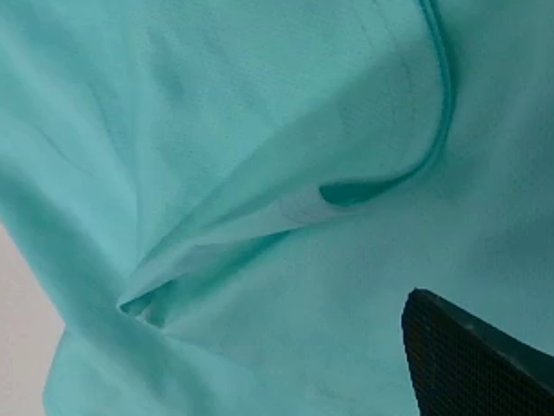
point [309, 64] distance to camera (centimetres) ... 19.4
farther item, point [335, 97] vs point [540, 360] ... point [335, 97]
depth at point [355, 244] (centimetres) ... 20.9
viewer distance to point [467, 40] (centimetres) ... 17.0
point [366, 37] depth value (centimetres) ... 18.2
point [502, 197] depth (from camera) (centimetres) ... 18.0
